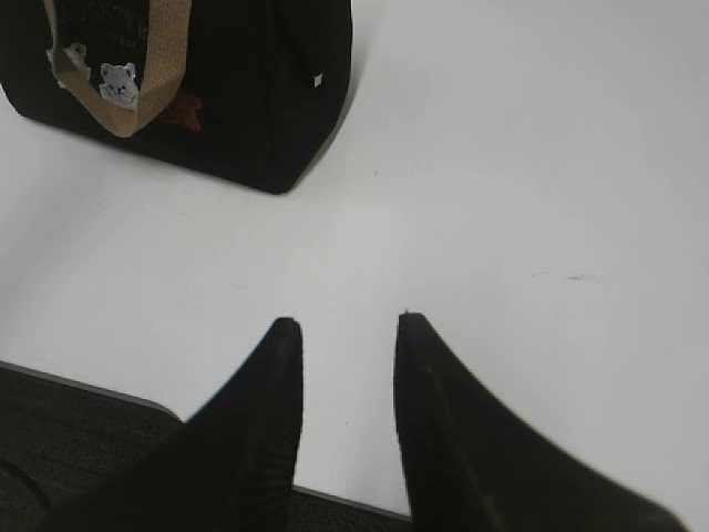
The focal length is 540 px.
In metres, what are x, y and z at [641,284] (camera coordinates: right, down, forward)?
(0.204, 0.028, 0.393)

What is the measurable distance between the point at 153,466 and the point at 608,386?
0.347m

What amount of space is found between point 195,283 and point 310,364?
4.11 inches

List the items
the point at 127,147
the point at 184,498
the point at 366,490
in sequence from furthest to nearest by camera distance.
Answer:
the point at 127,147
the point at 366,490
the point at 184,498

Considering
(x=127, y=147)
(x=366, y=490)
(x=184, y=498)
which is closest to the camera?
(x=184, y=498)

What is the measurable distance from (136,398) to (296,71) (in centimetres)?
24.2

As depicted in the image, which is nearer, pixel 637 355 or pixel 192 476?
pixel 192 476

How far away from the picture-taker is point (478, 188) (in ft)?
1.440

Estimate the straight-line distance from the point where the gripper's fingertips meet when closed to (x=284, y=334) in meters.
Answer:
0.022

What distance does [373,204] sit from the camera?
0.429 meters

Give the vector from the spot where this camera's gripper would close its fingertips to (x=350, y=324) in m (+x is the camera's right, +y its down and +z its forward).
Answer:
(-0.003, 0.029, 0.253)

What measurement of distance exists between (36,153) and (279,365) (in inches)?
17.77

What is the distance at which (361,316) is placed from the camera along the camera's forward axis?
1.238ft

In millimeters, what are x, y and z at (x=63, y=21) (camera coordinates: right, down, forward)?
(-205, -157, 383)

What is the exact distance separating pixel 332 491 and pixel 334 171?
0.795ft

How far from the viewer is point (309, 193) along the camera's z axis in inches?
17.12

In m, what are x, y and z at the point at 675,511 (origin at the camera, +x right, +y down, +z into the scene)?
(0.182, 0.152, 0.313)

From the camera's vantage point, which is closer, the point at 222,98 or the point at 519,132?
the point at 222,98

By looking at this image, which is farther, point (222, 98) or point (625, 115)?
point (625, 115)

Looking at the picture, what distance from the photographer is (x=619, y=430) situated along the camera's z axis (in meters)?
0.337

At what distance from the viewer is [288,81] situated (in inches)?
14.83

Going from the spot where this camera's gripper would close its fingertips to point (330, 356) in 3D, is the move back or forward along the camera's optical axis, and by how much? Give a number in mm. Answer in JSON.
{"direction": "forward", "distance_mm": 241}

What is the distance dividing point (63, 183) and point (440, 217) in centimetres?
30.1

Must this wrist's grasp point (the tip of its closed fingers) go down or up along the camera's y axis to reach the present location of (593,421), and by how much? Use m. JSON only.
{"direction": "down", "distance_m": 0.084}

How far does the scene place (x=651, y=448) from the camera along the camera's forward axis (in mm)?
332

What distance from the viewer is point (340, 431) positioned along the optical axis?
0.336 metres

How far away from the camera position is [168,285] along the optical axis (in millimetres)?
390
